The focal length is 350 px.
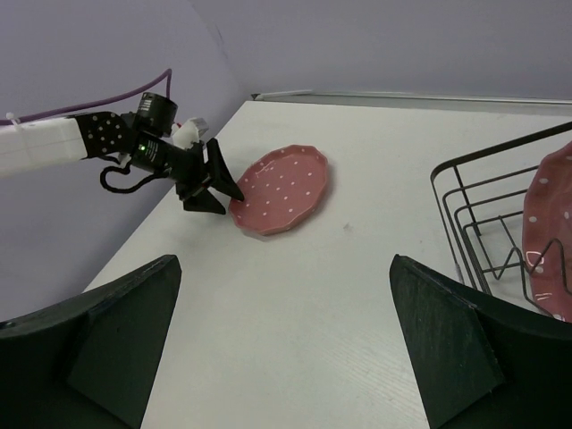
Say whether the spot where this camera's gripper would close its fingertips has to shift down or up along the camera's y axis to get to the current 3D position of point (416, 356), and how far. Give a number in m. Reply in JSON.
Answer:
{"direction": "down", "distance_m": 0.027}

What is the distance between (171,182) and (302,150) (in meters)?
0.384

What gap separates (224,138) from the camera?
2.781 ft

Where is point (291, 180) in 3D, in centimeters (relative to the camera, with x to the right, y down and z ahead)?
(1.6, -5.7, 62.4)

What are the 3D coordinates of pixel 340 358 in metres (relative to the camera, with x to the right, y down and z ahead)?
(0.067, 0.169, 0.407)

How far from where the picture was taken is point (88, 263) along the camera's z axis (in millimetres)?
779

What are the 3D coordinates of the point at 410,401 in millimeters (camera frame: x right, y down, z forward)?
(128, 189, 349)

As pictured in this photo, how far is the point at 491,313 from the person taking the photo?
8.1 cm

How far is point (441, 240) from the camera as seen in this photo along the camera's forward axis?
43.7cm

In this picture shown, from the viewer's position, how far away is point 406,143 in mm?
564

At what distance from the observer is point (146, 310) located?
0.115 m

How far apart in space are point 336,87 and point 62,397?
76.7 centimetres

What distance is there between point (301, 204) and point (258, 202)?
0.090 metres

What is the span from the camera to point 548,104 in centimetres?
49.2

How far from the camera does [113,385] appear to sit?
0.309 ft

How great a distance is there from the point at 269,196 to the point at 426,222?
0.896 feet

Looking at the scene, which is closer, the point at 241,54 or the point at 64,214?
the point at 64,214

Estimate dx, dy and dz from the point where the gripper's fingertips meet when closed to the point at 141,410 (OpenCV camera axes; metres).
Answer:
(-0.046, 0.043, -0.037)

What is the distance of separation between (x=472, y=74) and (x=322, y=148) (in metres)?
0.268

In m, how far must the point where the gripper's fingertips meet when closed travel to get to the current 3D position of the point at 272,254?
0.408

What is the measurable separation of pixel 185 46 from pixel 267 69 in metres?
0.197

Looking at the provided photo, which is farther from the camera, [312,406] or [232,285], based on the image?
[232,285]

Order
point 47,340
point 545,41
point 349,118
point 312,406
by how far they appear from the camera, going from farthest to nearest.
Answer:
point 349,118
point 545,41
point 312,406
point 47,340

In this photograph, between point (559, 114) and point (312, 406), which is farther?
point (559, 114)

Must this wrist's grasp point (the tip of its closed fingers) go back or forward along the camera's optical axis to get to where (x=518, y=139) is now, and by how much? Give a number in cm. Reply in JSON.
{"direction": "forward", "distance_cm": 19.0}

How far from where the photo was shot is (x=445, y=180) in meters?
0.488

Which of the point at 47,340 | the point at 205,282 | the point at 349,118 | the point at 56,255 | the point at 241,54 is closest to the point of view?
the point at 47,340
